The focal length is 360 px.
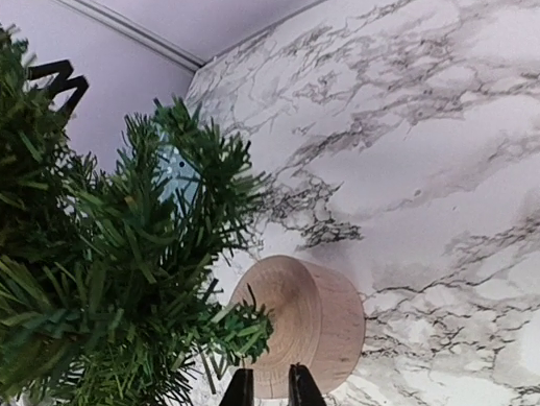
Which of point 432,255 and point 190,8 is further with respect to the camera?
point 190,8

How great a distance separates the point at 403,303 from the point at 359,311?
0.111 feet

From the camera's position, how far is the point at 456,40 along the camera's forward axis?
0.257m

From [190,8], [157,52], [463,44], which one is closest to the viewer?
[463,44]

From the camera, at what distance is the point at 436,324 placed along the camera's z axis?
0.665ft

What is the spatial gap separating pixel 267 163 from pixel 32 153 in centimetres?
31.3

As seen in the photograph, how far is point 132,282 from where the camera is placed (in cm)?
11.1

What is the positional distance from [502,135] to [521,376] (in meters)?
0.153

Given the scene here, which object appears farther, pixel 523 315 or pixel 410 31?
pixel 410 31

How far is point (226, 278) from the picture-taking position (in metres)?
0.398

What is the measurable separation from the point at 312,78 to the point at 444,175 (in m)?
0.223

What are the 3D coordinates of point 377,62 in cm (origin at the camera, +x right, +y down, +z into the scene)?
(10.7, -13.8, 32.5)

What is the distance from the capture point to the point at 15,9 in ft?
1.825

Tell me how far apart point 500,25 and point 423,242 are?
189 mm

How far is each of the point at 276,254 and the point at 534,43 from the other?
292 millimetres

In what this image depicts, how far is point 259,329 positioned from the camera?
110 mm

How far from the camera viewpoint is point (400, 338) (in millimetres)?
218

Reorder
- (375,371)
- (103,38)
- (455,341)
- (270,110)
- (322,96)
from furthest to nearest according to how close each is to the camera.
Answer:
(103,38) → (270,110) → (322,96) → (375,371) → (455,341)

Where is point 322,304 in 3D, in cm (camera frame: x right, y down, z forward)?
(3.3, 6.4, 22.0)

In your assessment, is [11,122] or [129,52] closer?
[11,122]

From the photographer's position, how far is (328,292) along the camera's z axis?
233 millimetres

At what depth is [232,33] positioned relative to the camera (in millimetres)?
656

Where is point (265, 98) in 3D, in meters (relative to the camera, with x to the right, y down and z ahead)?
(-0.006, -0.141, 0.472)
